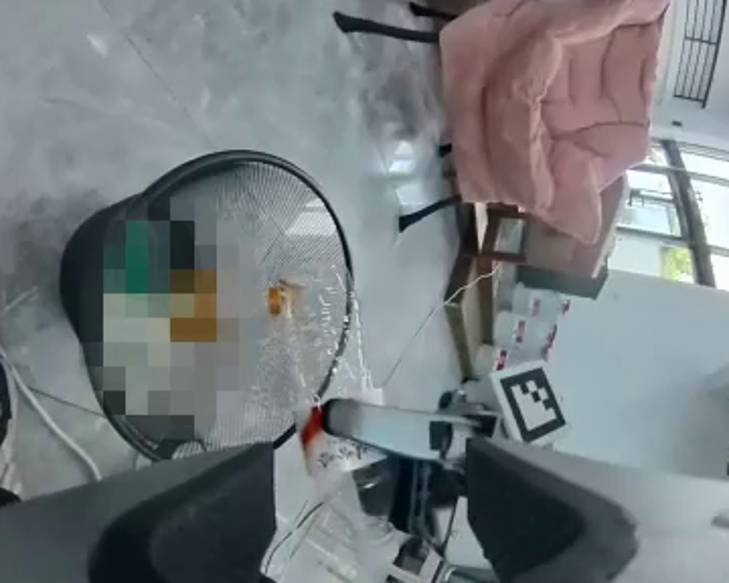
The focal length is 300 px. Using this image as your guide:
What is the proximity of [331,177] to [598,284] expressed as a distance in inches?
110.39

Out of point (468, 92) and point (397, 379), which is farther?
point (397, 379)

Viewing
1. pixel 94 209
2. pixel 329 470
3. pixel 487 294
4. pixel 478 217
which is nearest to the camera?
pixel 329 470

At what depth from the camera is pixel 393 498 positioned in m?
0.204

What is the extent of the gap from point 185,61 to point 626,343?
375.8 centimetres

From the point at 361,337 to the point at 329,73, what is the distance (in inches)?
26.88

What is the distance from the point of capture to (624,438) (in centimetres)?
214.6

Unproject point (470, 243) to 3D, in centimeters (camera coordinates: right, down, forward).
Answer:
(60.3, -27.1, 166.8)

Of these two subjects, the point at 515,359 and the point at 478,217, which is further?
the point at 515,359

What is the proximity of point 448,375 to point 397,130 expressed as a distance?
163.4 centimetres

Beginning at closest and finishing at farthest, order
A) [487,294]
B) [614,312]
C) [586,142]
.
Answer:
[586,142]
[487,294]
[614,312]

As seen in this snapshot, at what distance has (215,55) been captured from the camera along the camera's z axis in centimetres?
36.0

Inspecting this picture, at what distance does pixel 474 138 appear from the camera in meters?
0.645

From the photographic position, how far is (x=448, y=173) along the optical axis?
131.5cm

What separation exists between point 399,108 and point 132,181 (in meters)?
0.783

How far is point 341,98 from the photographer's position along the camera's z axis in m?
0.617

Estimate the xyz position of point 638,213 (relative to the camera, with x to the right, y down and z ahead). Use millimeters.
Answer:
(3999, -1151, 3491)

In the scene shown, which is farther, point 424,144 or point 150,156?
point 424,144

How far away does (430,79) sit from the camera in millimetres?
981

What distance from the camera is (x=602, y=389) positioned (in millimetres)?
2425

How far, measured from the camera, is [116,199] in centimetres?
30.7

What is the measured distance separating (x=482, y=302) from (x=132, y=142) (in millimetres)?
2062

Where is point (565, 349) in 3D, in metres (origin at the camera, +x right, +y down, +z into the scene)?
(2.049, 0.587, 2.748)
